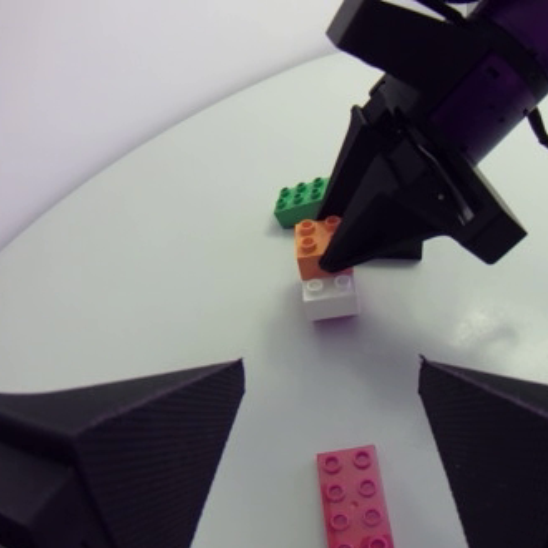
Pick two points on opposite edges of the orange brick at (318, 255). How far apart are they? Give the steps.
True size ≈ 3.5 cm
Edge pixels: (316, 220), (320, 277)
Size in pixels = √((320 − 316)² + (277 − 220)²) = 57 px
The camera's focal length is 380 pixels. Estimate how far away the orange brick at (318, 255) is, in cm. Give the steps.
Depth = focal length × true size / size in pixels = 380 × 3.5 / 57 = 23.3 cm
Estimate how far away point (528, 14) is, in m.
0.118
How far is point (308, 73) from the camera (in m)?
0.619
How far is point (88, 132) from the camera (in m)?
0.450
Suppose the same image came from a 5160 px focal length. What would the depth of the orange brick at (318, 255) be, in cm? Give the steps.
Depth = focal length × true size / size in pixels = 5160 × 3.5 / 57 = 316.8 cm
